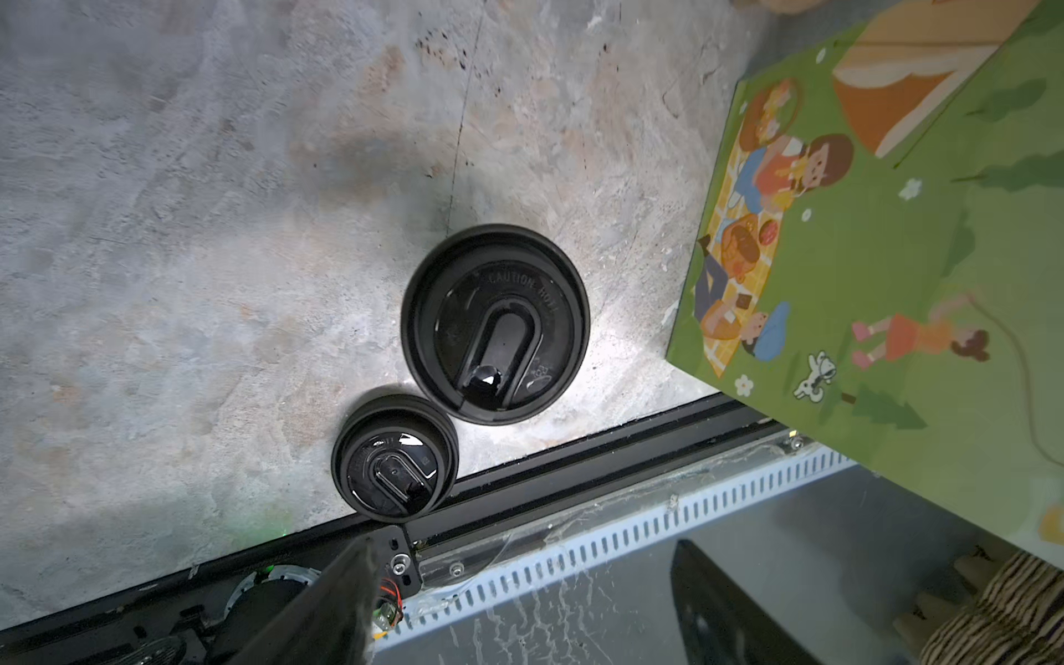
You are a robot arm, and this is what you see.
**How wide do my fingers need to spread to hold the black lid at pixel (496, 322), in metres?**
About 0.085 m.

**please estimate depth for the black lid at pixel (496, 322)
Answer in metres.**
About 0.158 m.

